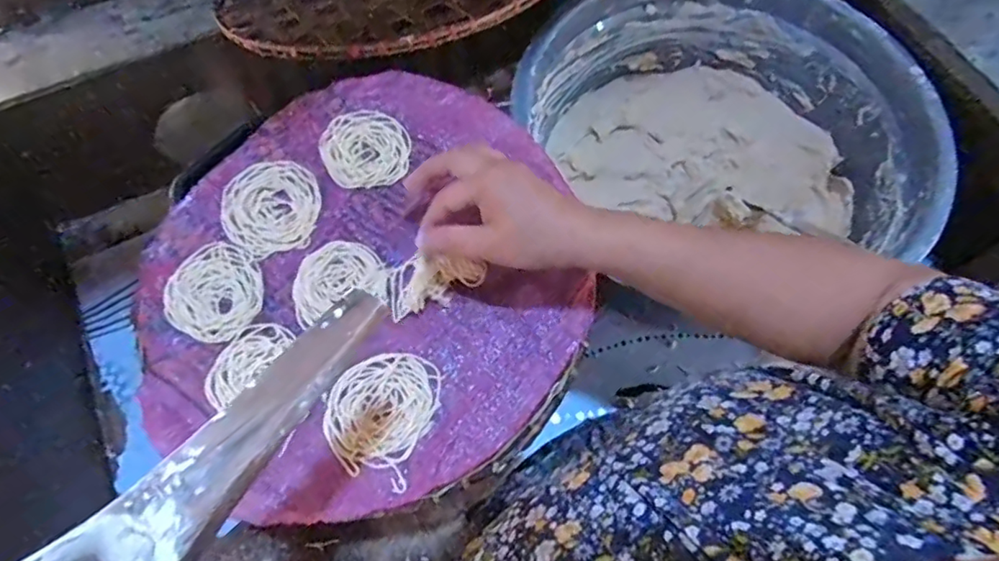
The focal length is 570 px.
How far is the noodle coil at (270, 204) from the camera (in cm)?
47.1
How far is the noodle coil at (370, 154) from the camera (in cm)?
49.2
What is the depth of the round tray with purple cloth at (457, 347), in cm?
44.6
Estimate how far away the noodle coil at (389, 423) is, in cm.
41.0
